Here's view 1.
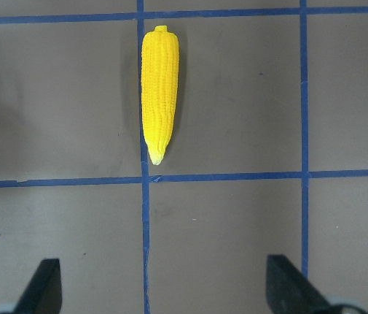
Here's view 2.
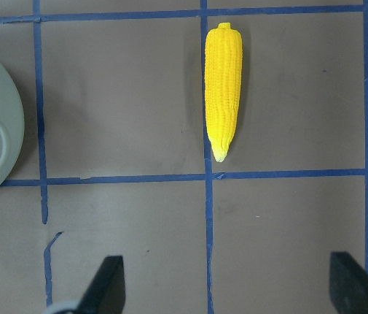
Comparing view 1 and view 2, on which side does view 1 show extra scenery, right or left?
right
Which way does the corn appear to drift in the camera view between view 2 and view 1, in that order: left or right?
left
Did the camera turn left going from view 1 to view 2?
yes
